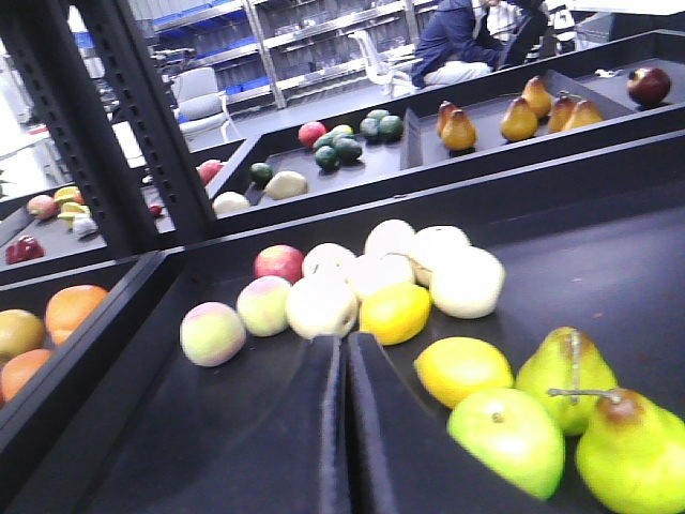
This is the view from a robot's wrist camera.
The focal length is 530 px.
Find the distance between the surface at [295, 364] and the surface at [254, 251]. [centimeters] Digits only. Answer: 28.9
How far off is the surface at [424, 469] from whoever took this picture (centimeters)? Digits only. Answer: 6.8
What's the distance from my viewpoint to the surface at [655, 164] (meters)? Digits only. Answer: 0.770
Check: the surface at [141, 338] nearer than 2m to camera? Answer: Yes
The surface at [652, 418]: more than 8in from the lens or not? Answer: Yes
